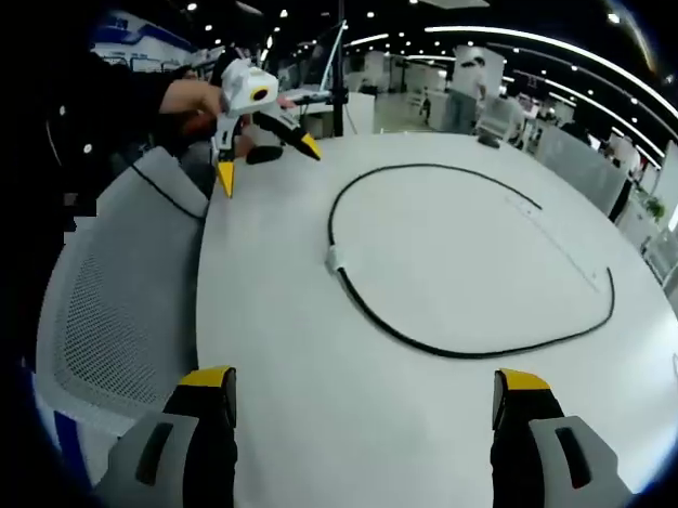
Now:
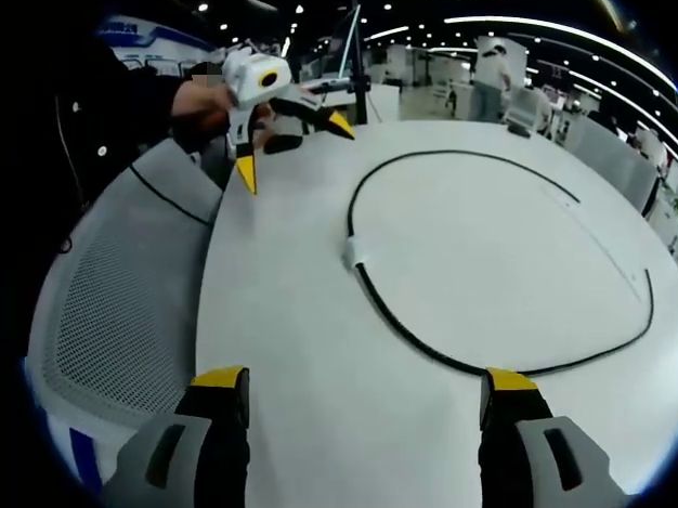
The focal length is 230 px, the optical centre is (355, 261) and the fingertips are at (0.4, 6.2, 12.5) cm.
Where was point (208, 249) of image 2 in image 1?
[201, 248]
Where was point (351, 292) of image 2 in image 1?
[334, 295]
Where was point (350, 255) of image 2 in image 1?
[332, 261]
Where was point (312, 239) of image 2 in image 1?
[296, 246]
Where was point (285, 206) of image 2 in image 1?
[268, 214]
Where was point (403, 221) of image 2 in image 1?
[379, 230]
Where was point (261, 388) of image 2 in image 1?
[249, 384]
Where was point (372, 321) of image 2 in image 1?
[354, 318]
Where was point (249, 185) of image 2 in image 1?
[227, 191]
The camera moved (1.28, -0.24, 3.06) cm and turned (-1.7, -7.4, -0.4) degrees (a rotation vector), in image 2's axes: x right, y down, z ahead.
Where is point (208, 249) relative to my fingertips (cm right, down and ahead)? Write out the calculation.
Match in image 1: (201, 248)
Lens distortion: too large to triangulate
Estimated depth ≈ 26.7 cm
Right of the camera ≈ -20.0 cm
Down from the camera ≈ -1.6 cm
From the fingertips = (right, down, depth) - fingertips = (-20.0, -1.6, 26.7) - (0.4, 6.2, 12.5) = (-20.4, -7.8, 14.2) cm
Between the fingers? no
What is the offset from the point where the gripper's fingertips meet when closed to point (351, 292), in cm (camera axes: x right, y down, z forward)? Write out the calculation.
Match in image 1: (334, 295)
Lens distortion: too large to triangulate
Estimated depth ≈ 20.6 cm
Right of the camera = (x - centre x) × depth / focal length = (351 - 355) × 20.6 / 230 = -0.4 cm
Down from the camera = (y - centre y) × depth / focal length = (292 - 261) × 20.6 / 230 = 2.8 cm
From the fingertips = (right, down, depth) - fingertips = (-0.4, 2.8, 20.6) - (0.4, 6.2, 12.5) = (-0.8, -3.4, 8.1) cm
Between the fingers? no
